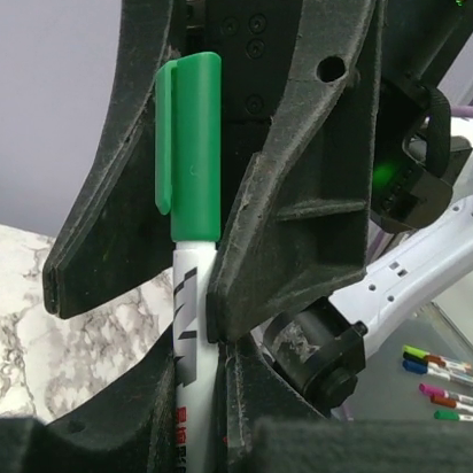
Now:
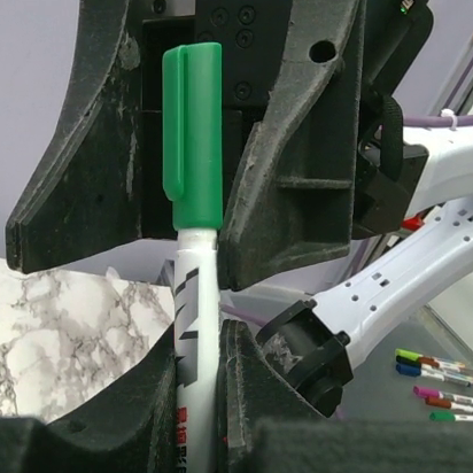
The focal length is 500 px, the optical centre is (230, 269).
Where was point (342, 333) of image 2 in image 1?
[360, 323]
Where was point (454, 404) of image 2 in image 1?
[458, 404]
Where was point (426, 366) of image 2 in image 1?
[432, 365]
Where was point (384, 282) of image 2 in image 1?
[401, 272]
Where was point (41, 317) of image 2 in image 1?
hidden
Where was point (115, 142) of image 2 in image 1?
moved
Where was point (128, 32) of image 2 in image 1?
moved
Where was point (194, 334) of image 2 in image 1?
moved
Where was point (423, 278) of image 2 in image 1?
[443, 272]
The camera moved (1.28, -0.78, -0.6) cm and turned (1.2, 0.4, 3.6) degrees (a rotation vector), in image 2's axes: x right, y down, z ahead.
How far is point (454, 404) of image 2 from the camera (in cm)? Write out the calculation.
Match in image 1: (458, 404)
Lens distortion: small
Without the rotation = (458, 404) rotated by (-1.2, -0.4, -3.6) degrees = (463, 400)
Shift in x = 463 - 454 = 9 px, too small to triangulate
Depth ≈ 71.6 cm
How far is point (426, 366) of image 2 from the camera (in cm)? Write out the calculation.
Match in image 1: (432, 365)
Lens distortion: small
Without the rotation = (432, 365) rotated by (-1.2, -0.4, -3.6) degrees = (435, 363)
Shift in x = 435 - 426 = 9 px, too small to triangulate
Depth ≈ 77.6 cm
